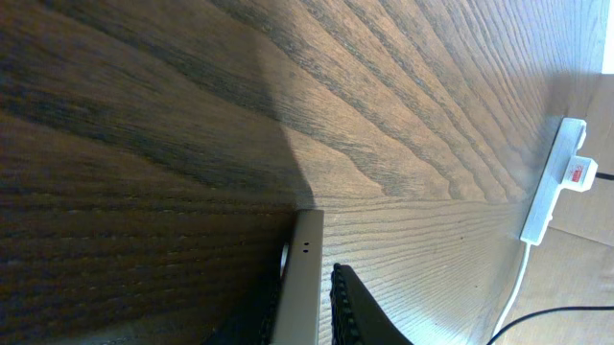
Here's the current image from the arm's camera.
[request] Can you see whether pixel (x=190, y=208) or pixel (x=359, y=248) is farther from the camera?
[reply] The farther one is pixel (x=359, y=248).
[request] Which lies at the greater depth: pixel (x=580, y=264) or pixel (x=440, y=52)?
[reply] I'd go with pixel (x=580, y=264).
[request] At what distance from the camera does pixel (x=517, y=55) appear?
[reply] About 22.2 centimetres.
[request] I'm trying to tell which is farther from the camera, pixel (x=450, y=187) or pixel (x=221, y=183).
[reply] Pixel (x=450, y=187) is further away.
